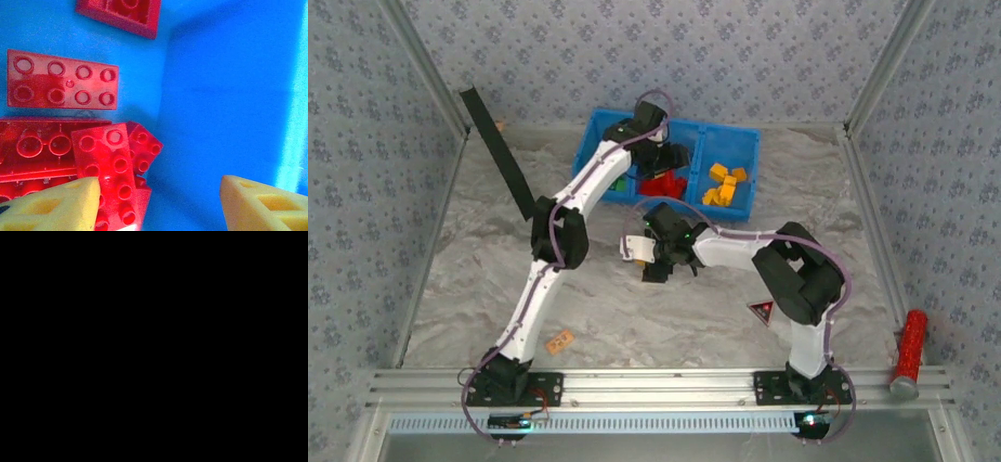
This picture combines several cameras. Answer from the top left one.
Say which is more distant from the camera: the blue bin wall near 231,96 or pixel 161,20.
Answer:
Pixel 161,20.
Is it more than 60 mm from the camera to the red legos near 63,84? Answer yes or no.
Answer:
Yes.
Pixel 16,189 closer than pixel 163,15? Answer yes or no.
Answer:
Yes.
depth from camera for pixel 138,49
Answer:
158 mm.
